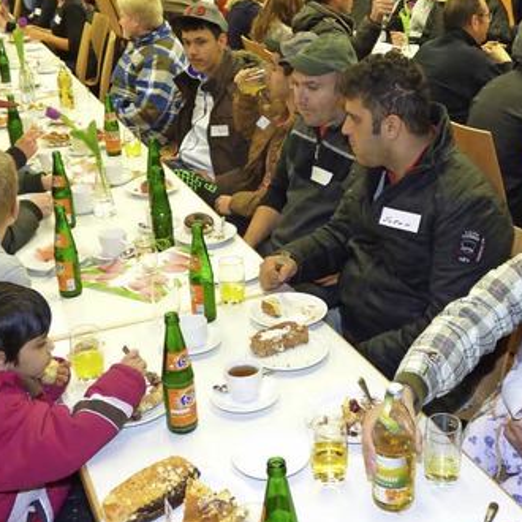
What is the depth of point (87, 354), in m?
1.95
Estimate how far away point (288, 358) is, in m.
2.02
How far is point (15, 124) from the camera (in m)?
4.04
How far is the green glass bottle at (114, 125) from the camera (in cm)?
366.0
